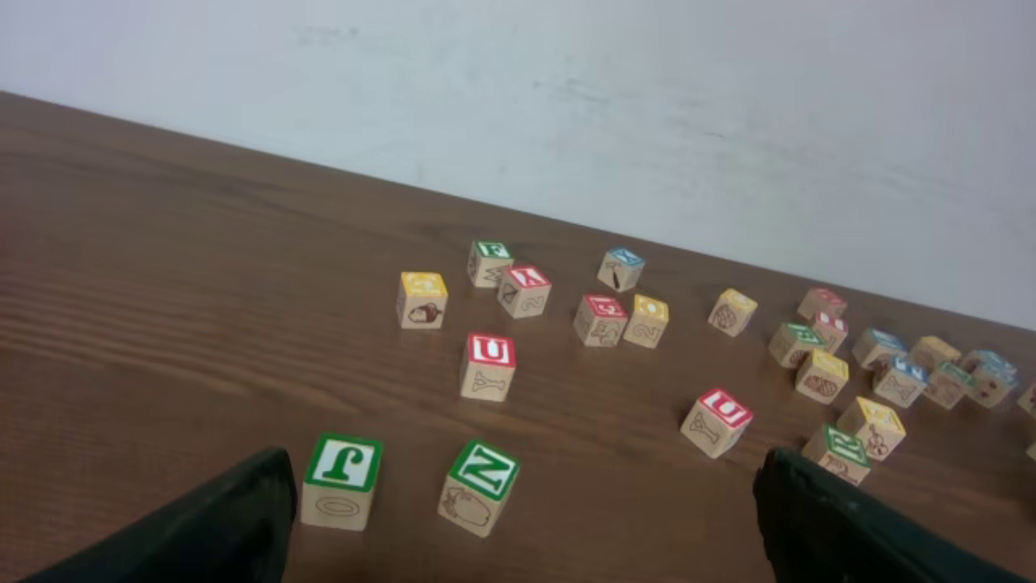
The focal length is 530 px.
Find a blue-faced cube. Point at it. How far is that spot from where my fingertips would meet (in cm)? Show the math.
Where the fingertips would meet: pixel (516, 479), depth ~ 9.5 cm
Blue-faced cube: pixel (624, 264), depth ~ 50.1 cm
Forward = object depth - fingertip depth = 50.1 - 9.5 = 40.6 cm
Right of the fingertips ~ 9.8 cm
Down from the fingertips ~ -6.0 cm
Total distance = sqrt(forward**2 + right**2 + down**2) = sqrt(40.6**2 + 9.8**2 + (-6.0)**2) = 42.2 cm
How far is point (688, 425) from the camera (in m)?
0.359
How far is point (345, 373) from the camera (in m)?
0.332
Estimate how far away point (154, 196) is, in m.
0.447
